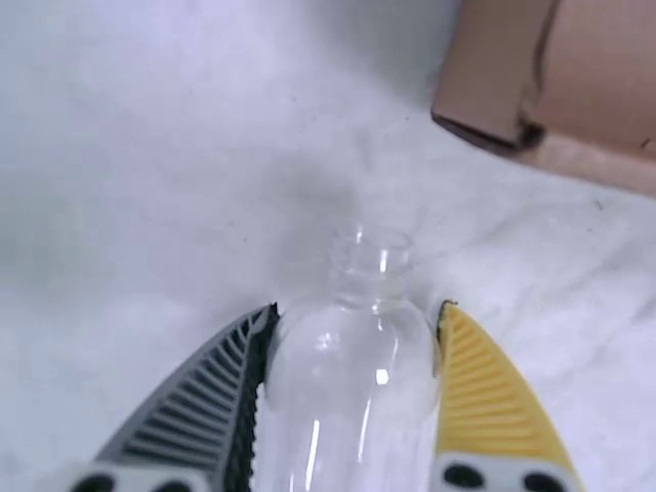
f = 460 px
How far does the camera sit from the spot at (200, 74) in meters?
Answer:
0.109 metres
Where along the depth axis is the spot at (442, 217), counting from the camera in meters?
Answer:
0.121 metres
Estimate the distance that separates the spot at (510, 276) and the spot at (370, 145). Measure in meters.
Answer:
0.053 metres
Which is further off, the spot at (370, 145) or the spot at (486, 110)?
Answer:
The spot at (370, 145)
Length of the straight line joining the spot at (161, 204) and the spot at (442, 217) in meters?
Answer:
0.073 metres
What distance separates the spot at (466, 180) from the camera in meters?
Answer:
0.118 metres
